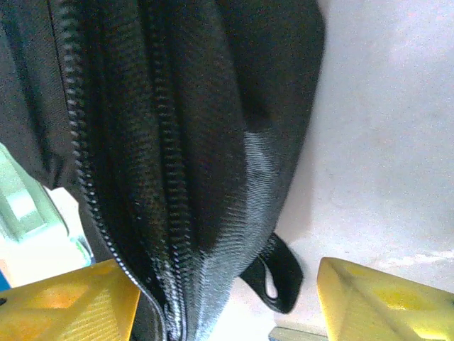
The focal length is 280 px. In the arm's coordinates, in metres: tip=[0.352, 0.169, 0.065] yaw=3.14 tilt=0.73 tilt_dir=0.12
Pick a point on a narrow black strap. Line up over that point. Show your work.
Narrow black strap: at (274, 257)
Spot straight below the gripper: (229, 270)
Error right in the picture ~ -0.009 m, ignoring height (the point only appears right of the landing spot because of the viewpoint)
Error up in the picture ~ -0.042 m, ignoring height (the point only appears above the landing spot because of the viewpoint)
Picture right, in the arm's axes = (cos(yaw), sin(yaw)) = (cos(3.14), sin(3.14)) = (-1.000, 0.002)
Picture up, in the arm's axes = (-sin(yaw), cos(yaw)) = (-0.002, -1.000)
Move = error right * picture right + error up * picture up = -0.009 * (-1.000, 0.002) + (-0.042) * (-0.002, -1.000) = (0.009, 0.042) m
New position = tip + move = (0.352, 0.169) + (0.009, 0.042) = (0.361, 0.211) m
Length of the move = sqrt(0.009**2 + 0.042**2) = 0.043 m
Already lined up (within 0.02 m)? 0.043 >= 0.02, so no
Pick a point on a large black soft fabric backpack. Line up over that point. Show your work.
Large black soft fabric backpack: at (163, 109)
Spot straight below the gripper: (229, 270)
Error right in the picture ~ -0.009 m
Error up in the picture ~ 0.057 m
Picture right, in the arm's axes = (cos(yaw), sin(yaw)) = (cos(3.14), sin(3.14)) = (-1.000, 0.002)
Picture up, in the arm's axes = (-sin(yaw), cos(yaw)) = (-0.002, -1.000)
Move = error right * picture right + error up * picture up = -0.009 * (-1.000, 0.002) + 0.057 * (-0.002, -1.000) = (0.009, -0.057) m
New position = tip + move = (0.352, 0.169) + (0.009, -0.057) = (0.361, 0.112) m
Length of the move = sqrt(0.009**2 + (-0.057)**2) = 0.058 m
Already lined up (within 0.02 m)? 0.058 >= 0.02, so no
